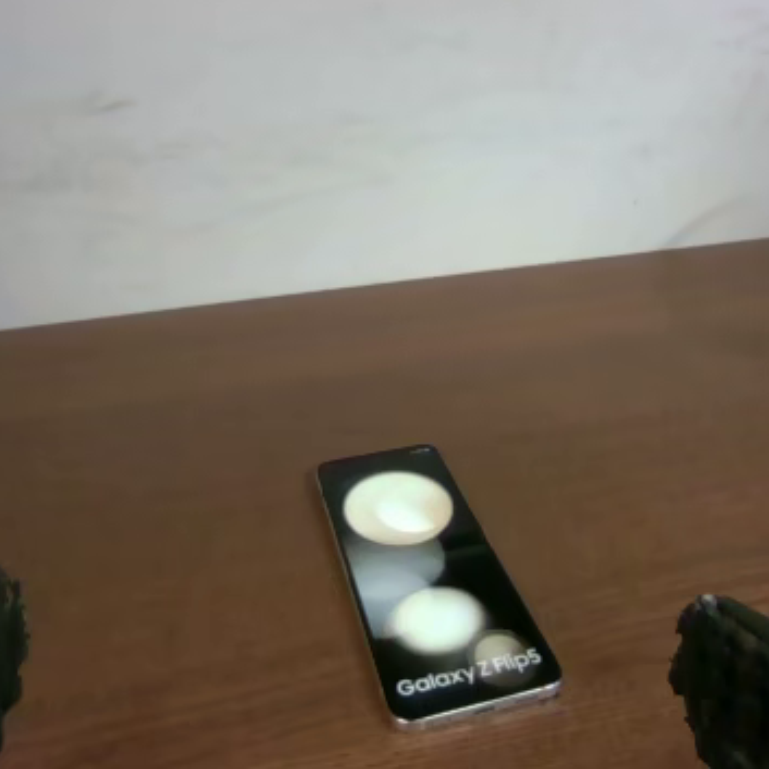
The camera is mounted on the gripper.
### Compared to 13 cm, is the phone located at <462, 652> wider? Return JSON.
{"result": false}

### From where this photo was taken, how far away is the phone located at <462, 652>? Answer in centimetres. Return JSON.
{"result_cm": 28.8}

